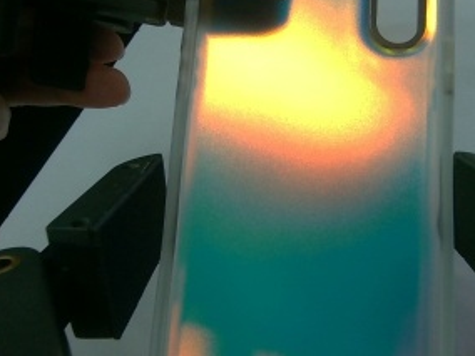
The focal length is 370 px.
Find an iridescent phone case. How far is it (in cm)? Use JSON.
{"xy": [303, 289], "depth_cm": 8.1}
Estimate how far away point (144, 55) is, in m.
0.378
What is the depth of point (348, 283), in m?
0.080
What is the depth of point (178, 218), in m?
0.083
